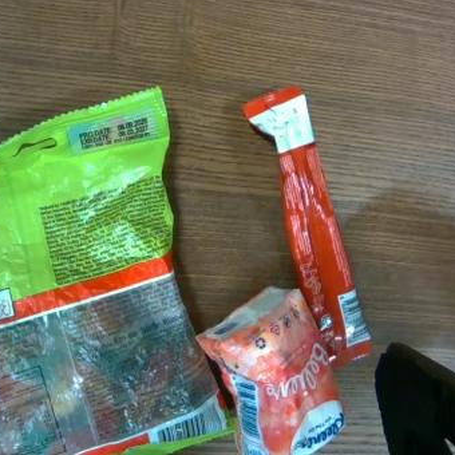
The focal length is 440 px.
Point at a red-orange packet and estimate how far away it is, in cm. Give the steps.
Pixel: (276, 111)
Edge pixels: (270, 92), (355, 357)
Apparent size = √((355 - 270)² + (357 - 92)²) = 278 px
True size ≈ 15.2 cm
Distance from the camera = focal length · true size / apparent size = 440 · 15.2 / 278 = 24.1 cm
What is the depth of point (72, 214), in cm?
19.5
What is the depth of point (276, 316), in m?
0.195
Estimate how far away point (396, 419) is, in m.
0.088
